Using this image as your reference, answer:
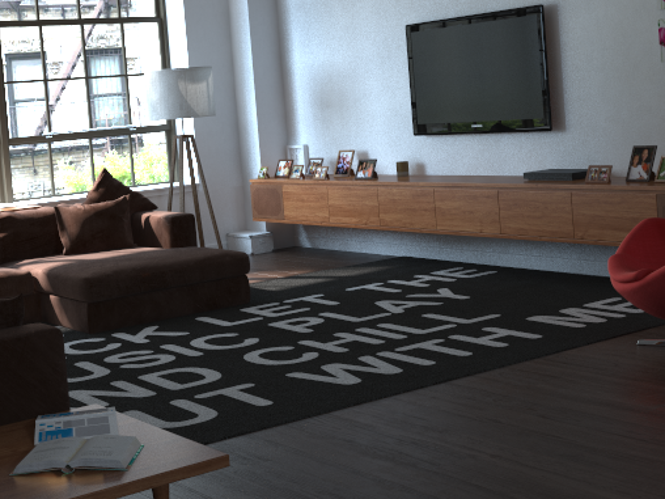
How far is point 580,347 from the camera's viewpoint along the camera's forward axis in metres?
5.56

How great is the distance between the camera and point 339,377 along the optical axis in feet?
17.3

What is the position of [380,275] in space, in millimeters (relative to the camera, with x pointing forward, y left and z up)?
(8070, -325, -176)

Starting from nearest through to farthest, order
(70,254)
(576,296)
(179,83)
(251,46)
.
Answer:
(576,296), (70,254), (179,83), (251,46)

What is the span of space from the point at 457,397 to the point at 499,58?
11.6 ft

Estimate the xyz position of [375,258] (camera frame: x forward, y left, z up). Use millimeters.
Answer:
(8955, -322, -66)

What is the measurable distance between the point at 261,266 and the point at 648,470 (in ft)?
17.8

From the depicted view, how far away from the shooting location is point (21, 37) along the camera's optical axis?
29.8 feet

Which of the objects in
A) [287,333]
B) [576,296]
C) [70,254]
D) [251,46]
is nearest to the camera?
[287,333]

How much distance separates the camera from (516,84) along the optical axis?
770 centimetres

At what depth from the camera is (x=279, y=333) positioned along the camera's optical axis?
20.8 feet

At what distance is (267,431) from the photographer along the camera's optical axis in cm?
452

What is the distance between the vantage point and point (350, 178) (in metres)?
8.85

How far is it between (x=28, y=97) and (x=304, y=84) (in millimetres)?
2277

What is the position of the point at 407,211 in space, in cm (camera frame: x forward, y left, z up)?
(815, -52, 27)

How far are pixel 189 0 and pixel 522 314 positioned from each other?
4.63 meters

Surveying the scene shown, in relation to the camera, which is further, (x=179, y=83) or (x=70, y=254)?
(x=179, y=83)

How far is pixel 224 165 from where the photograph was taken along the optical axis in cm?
993

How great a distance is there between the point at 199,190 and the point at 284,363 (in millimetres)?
4403

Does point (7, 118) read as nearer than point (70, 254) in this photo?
No

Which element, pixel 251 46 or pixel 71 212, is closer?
pixel 71 212

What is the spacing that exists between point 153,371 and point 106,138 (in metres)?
4.41

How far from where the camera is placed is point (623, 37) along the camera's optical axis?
7.06m
